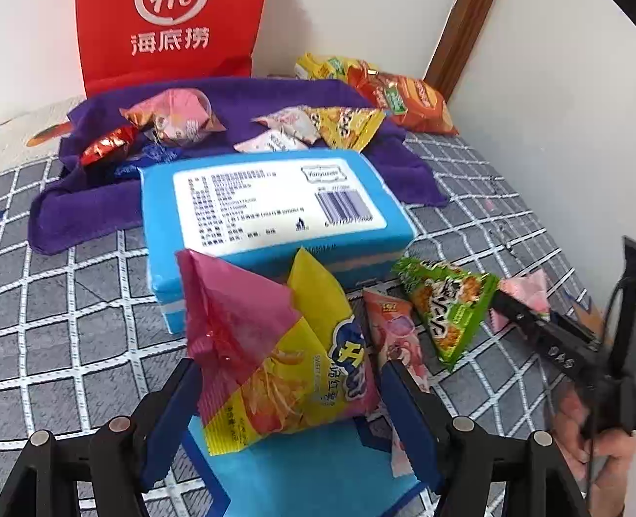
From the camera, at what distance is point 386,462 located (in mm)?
138

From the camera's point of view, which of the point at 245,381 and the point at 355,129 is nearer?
the point at 245,381

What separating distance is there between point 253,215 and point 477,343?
0.191m

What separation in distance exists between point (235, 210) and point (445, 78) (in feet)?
2.267

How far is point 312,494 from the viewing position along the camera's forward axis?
11.9 centimetres

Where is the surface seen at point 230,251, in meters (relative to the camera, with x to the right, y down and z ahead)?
(-0.040, -0.004, 0.134)

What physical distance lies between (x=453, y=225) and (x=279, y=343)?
252 mm

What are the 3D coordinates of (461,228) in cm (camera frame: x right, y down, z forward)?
(15.3, -3.4, 29.5)

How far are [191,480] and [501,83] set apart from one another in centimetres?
76.7

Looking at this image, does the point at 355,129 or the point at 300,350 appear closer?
the point at 300,350

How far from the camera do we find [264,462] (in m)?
0.125

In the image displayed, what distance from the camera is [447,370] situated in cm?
18.6

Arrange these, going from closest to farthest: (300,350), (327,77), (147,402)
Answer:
(147,402), (300,350), (327,77)

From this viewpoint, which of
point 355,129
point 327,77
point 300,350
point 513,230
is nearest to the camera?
point 300,350

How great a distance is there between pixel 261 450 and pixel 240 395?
0.040 m

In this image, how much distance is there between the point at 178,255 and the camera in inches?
4.24

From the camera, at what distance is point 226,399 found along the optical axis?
0.121 metres

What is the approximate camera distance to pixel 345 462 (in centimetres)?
13.4

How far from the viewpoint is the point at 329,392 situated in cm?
11.8

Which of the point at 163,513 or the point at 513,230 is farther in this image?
the point at 513,230

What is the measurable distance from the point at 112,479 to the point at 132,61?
0.398 meters

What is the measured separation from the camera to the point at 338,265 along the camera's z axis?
0.563ft

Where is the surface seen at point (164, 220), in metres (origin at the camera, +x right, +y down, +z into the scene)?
(-0.075, -0.020, 0.134)
